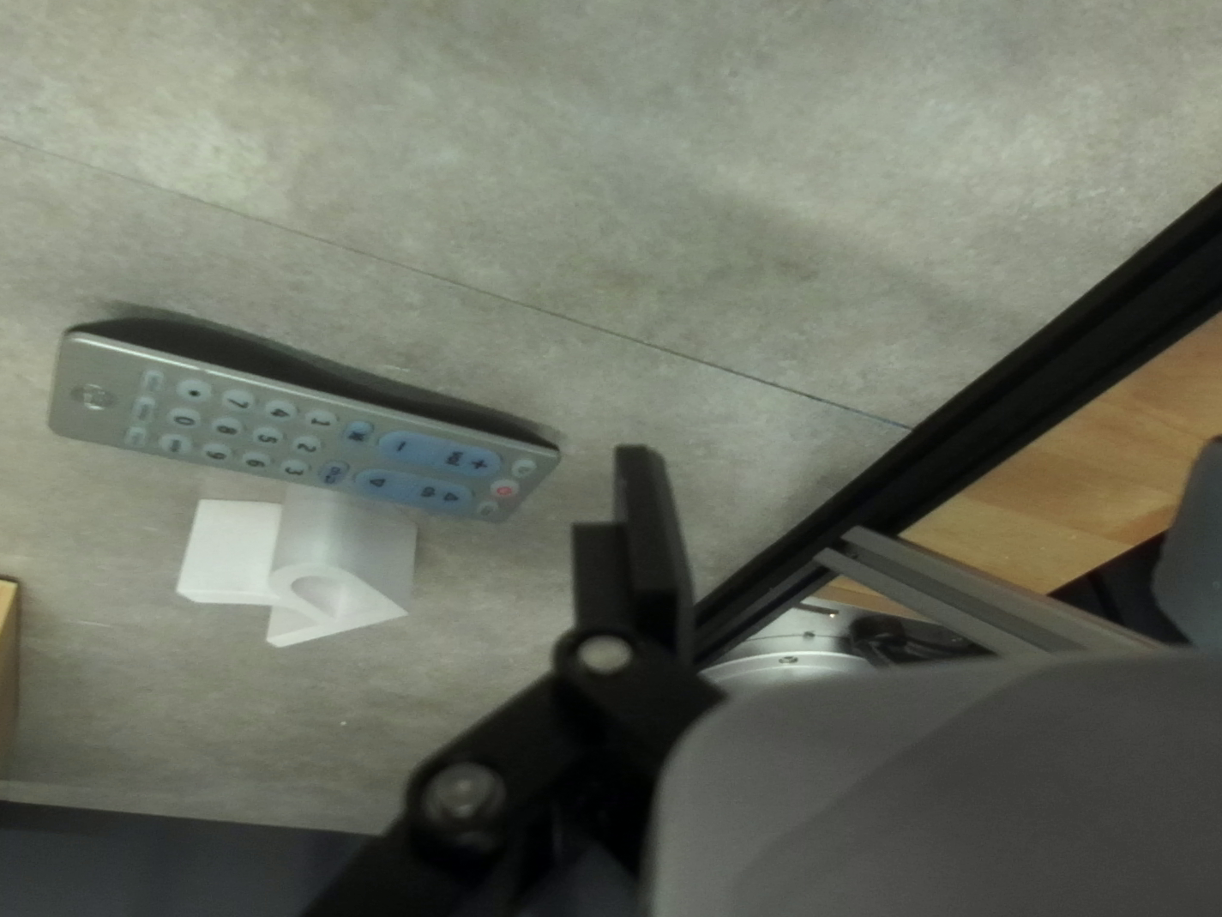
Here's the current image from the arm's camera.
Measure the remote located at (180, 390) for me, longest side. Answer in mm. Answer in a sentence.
Based on the photo, the length of the remote located at (180, 390) is estimated at 150 millimetres.
